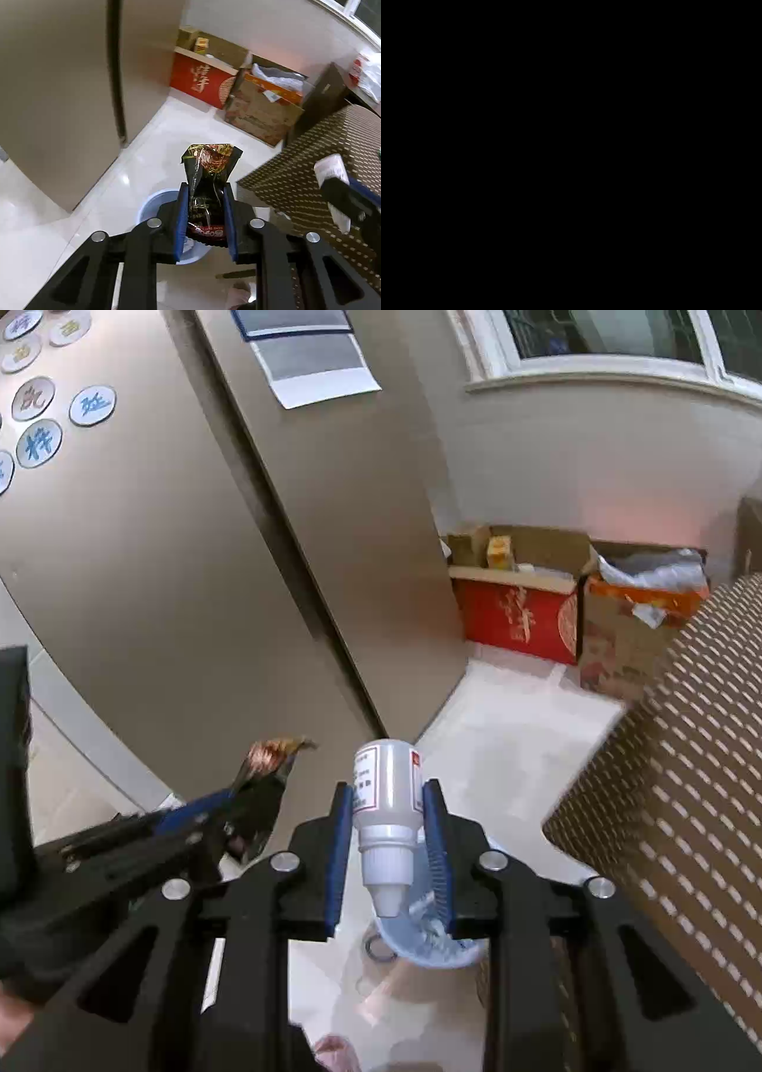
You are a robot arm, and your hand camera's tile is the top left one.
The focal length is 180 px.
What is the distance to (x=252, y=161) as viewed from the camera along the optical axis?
1.030m

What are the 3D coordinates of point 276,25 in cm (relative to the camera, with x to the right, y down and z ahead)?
(50.0, -76.5, 81.4)

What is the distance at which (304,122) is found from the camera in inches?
37.42

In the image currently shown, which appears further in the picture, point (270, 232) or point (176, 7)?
point (176, 7)

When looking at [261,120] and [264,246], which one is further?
[261,120]

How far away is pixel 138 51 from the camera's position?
1.941 ft

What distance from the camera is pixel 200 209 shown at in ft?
0.356

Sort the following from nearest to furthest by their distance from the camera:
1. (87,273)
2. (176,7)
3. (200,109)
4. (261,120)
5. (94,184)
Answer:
(87,273)
(176,7)
(94,184)
(261,120)
(200,109)

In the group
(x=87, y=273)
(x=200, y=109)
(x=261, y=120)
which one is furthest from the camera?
(x=200, y=109)

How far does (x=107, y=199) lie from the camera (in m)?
0.763

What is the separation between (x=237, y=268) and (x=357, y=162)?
0.710 metres

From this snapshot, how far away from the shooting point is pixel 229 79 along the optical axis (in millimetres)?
1020

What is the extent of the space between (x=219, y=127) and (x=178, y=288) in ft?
2.990

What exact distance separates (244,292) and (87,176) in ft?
2.614

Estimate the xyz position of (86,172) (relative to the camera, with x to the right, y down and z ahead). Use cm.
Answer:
(-42.3, 7.9, 66.0)

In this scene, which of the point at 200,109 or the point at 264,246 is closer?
the point at 264,246

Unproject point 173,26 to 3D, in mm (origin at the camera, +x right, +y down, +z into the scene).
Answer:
(-92, -586, 699)

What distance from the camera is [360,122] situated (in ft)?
0.824

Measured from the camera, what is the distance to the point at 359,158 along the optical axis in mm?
183

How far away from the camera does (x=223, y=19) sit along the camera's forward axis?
0.935 metres

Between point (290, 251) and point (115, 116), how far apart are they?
80.8 centimetres

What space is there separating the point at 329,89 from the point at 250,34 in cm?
59.5

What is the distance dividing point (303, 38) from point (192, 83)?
0.787m
